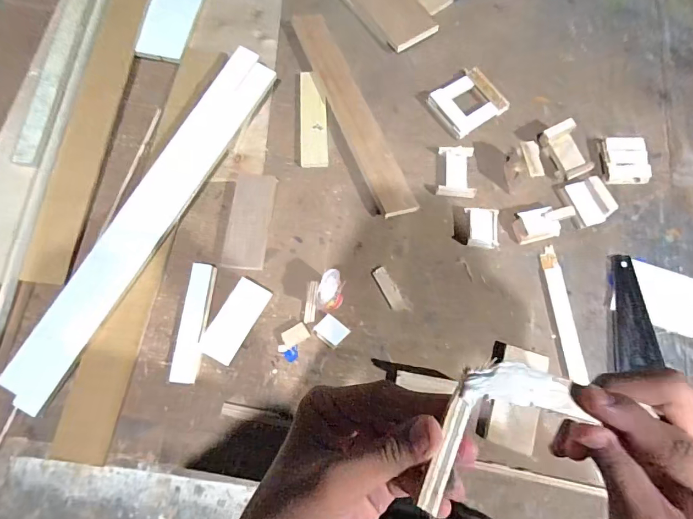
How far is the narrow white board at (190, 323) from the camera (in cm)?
70.3
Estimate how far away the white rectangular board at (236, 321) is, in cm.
70.2
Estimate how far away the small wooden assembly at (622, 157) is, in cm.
74.3
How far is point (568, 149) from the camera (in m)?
0.731
